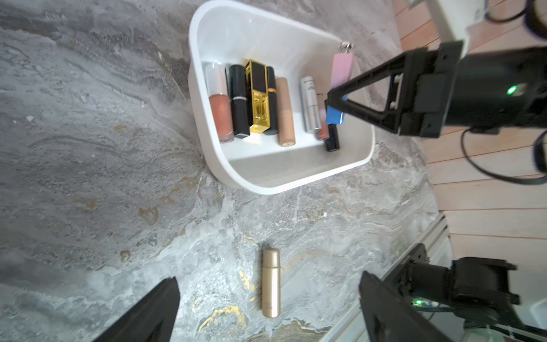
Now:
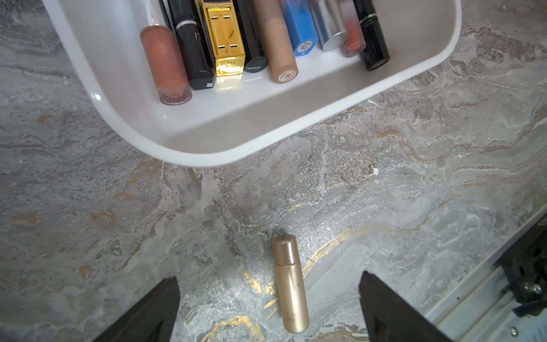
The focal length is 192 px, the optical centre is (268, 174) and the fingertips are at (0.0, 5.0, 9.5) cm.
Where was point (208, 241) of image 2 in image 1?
[220, 244]
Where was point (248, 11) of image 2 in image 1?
[273, 101]
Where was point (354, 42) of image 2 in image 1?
[323, 134]
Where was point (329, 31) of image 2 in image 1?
[313, 125]
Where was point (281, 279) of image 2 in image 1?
[266, 277]
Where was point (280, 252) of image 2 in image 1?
[269, 258]
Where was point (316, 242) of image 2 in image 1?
[287, 256]
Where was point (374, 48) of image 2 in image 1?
[333, 141]
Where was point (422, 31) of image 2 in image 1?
[357, 141]
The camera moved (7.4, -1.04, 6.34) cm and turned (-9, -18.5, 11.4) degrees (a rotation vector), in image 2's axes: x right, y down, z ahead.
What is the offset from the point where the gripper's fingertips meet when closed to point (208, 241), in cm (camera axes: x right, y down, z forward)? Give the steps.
In image 1: (220, 244)
Lens distortion: small
With the camera's turn undone = (220, 244) rotated by (9, 18.5, -11.4) degrees = (294, 212)
Disparity in x = 294 - 208 = 86 px
Pixels from centre = 294 - 268 = 26 px
Depth = (focal length * move right - pixels from centre * move ahead) / disparity = (192 * 7.4 - 26 * 6.34) / 86 = (1420.8 - 164.84) / 86 = 1255.96 / 86 = 14.6 cm
Right of the camera ≈ -4.6 cm
Down from the camera ≈ 4.8 cm
Offset = (right, down, depth) - fingertips = (-4.6, 4.8, 14.6) - (0.0, 5.0, 9.5) = (-4.6, -0.2, 5.1) cm
Between the fingers? no
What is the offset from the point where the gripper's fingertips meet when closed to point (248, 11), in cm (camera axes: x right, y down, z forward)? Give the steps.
In image 1: (273, 101)
Lens distortion: small
With the camera's turn undone = (273, 101) rotated by (9, 18.5, -11.4) degrees = (320, 53)
Disparity in x = 320 - 248 = 72 px
Pixels from centre = 320 - 268 = 52 px
Depth = (focal length * move right - pixels from centre * move ahead) / disparity = (192 * 7.4 - 52 * 6.34) / 72 = (1420.8 - 329.68) / 72 = 1091.12 / 72 = 15.2 cm
Right of the camera ≈ -1.6 cm
Down from the camera ≈ -12.2 cm
Offset = (right, down, depth) - fingertips = (-1.6, -12.2, 15.2) - (0.0, 5.0, 9.5) = (-1.6, -17.2, 5.7) cm
Between the fingers? no
